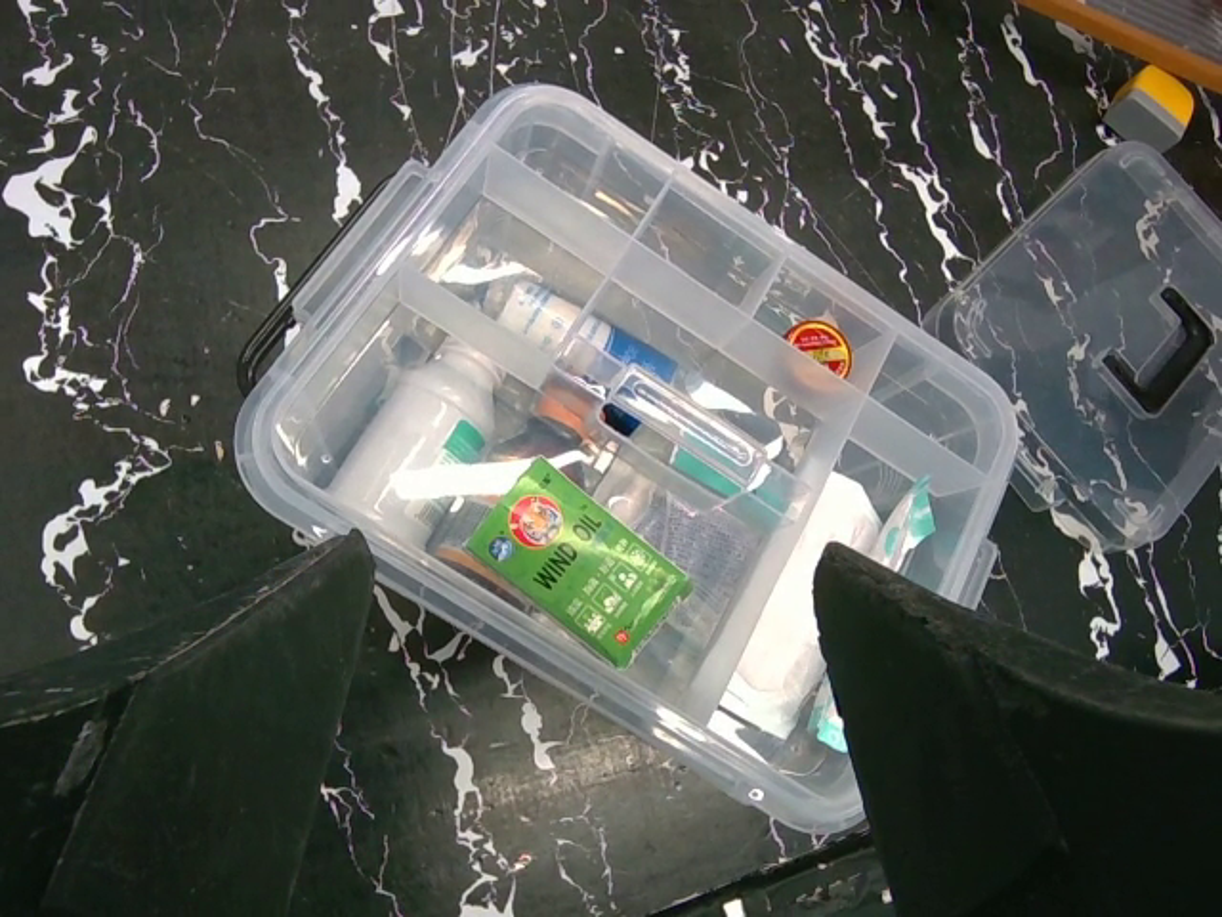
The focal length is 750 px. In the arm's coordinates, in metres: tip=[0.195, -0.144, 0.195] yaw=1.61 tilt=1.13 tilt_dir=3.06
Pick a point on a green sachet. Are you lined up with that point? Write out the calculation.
Green sachet: pixel (577, 566)
Going straight down, the gripper lands at: (536, 583)
Gap right in the picture ≈ 0.011 m
Gap up in the picture ≈ 0.006 m
Picture right, in the arm's axes = (cos(yaw), sin(yaw)) = (cos(1.61), sin(1.61)) = (-0.039, 0.999)
Picture up, in the arm's axes = (-sin(yaw), cos(yaw)) = (-0.999, -0.039)
Move = gap right × picture right + gap up × picture up = 0.011 × (-0.039, 0.999) + 0.006 × (-0.999, -0.039) = (-0.006, 0.011) m
Target = tip + move = (0.195, -0.144) + (-0.006, 0.011) = (0.189, -0.133) m
Distance to move = √((-0.006)² + 0.011²) = 0.013 m
Lined up (within 0.02 m)? 0.013 < 0.02, so yes
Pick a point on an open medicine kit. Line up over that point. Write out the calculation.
Open medicine kit: pixel (764, 234)
Going straight down, the gripper lands at: (536, 583)
Gap right in the picture ≈ 0.072 m
Gap up in the picture ≈ 0.115 m
Picture right, in the arm's axes = (cos(yaw), sin(yaw)) = (cos(1.61), sin(1.61)) = (-0.039, 0.999)
Picture up, in the arm's axes = (-sin(yaw), cos(yaw)) = (-0.999, -0.039)
Move = gap right × picture right + gap up × picture up = 0.072 × (-0.039, 0.999) + 0.115 × (-0.999, -0.039) = (-0.118, 0.067) m
Target = tip + move = (0.195, -0.144) + (-0.118, 0.067) = (0.077, -0.077) m
Distance to move = √((-0.118)² + 0.067²) = 0.136 m
Lined up before the move (within 0.02 m)? 0.136 ≥ 0.02, so no
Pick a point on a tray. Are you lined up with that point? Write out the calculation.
Tray: pixel (669, 201)
Going straight down, the gripper lands at: (536, 583)
Gap right in the picture ≈ 0.041 m
Gap up in the picture ≈ 0.126 m
Picture right, in the arm's axes = (cos(yaw), sin(yaw)) = (cos(1.61), sin(1.61)) = (-0.039, 0.999)
Picture up, in the arm's axes = (-sin(yaw), cos(yaw)) = (-0.999, -0.039)
Move = gap right × picture right + gap up × picture up = 0.041 × (-0.039, 0.999) + 0.126 × (-0.999, -0.039) = (-0.127, 0.036) m
Target = tip + move = (0.195, -0.144) + (-0.127, 0.036) = (0.068, -0.108) m
Distance to move = √((-0.127)² + 0.036²) = 0.132 m
Lined up (within 0.02 m)? 0.132 ≥ 0.02, so no
